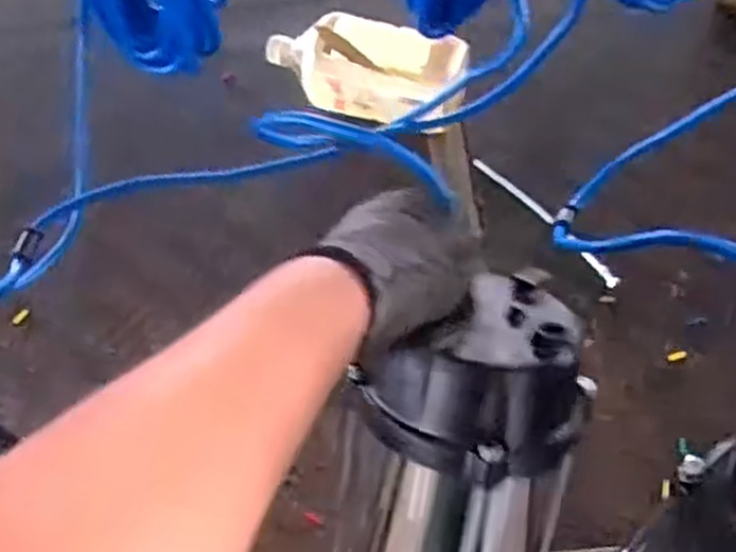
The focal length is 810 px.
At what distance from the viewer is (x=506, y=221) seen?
2.576 feet

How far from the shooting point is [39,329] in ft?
2.485

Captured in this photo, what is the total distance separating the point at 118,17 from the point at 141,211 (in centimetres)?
33.5

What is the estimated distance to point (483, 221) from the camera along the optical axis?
30.83 inches

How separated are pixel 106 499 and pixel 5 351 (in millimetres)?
550

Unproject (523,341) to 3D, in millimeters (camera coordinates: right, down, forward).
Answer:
(82, 34, 424)

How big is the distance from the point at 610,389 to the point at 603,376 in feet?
0.040

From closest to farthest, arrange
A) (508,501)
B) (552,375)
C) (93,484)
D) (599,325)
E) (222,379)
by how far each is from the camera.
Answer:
(93,484)
(222,379)
(552,375)
(508,501)
(599,325)

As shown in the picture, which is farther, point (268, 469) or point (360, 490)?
point (360, 490)

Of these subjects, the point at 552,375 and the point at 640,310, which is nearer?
the point at 552,375

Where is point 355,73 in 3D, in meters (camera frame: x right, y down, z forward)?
(-0.012, -0.202, 0.808)

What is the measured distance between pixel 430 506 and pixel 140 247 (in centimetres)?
46.1

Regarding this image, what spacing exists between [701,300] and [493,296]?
1.150 feet

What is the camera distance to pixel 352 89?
0.813 meters

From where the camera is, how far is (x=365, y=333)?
0.367m

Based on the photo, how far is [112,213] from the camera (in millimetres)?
791

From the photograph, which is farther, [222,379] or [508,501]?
[508,501]

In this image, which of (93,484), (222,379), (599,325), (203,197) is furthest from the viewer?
(203,197)

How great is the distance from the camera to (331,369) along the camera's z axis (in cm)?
35.1

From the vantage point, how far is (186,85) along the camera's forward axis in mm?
883

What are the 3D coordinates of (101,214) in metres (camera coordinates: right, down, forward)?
(-0.261, -0.060, 0.787)

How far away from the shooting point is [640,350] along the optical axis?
71.4 centimetres

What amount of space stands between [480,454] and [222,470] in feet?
0.561
